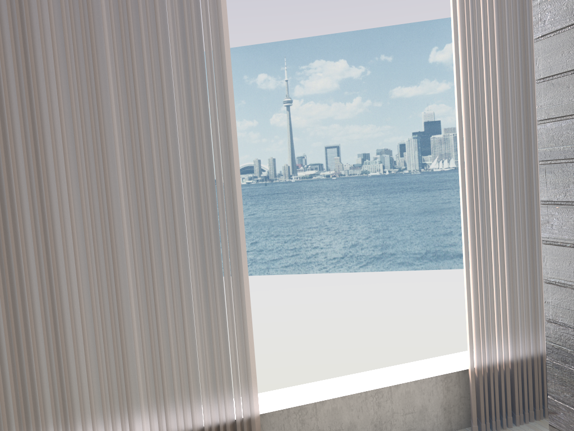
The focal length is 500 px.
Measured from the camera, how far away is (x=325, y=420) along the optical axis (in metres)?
1.98

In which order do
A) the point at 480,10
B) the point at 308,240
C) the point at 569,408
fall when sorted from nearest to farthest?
the point at 569,408
the point at 480,10
the point at 308,240

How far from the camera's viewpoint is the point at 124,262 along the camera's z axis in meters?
1.68

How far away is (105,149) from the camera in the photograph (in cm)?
161

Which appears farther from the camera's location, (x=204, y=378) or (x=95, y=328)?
(x=204, y=378)

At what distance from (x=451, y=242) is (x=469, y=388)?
29025 mm

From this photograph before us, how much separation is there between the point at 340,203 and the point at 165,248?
96.9ft

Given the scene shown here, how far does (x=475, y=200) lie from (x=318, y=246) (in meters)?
29.5

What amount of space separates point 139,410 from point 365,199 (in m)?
29.4

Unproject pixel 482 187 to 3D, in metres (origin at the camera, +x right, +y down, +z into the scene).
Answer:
(0.81, -0.11, 2.06)

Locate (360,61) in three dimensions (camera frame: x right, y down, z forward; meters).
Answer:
(4.41, -9.28, 29.99)

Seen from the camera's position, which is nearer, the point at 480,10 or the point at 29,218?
the point at 29,218

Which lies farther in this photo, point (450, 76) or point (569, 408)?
point (450, 76)

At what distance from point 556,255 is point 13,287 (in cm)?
170

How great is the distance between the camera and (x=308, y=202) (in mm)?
31413

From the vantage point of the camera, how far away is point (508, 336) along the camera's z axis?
6.99ft

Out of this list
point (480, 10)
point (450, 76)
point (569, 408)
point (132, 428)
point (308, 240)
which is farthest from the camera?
point (308, 240)

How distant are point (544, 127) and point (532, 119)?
26.4 inches

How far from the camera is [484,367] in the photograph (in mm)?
2105

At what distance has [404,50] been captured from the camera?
96.4 ft

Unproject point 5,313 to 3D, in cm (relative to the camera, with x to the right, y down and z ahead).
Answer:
(-88, 30, 154)

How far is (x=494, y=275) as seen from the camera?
7.03 feet

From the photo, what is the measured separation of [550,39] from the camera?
4.88 feet
